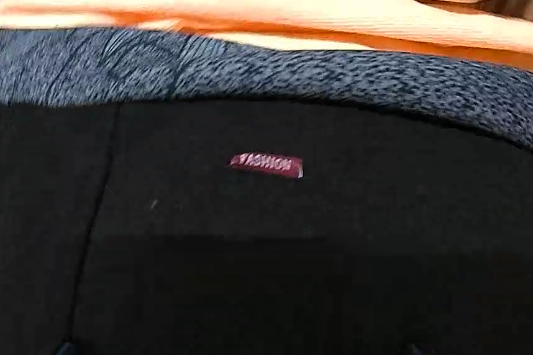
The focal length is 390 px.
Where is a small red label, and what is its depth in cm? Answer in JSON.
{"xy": [266, 165], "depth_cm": 13.4}
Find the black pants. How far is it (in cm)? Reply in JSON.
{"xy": [296, 274], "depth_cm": 12.4}
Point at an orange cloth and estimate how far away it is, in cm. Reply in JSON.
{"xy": [296, 7], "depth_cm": 13.7}
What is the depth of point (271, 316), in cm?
12.1
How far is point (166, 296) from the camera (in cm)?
12.7
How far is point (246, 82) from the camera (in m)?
0.14
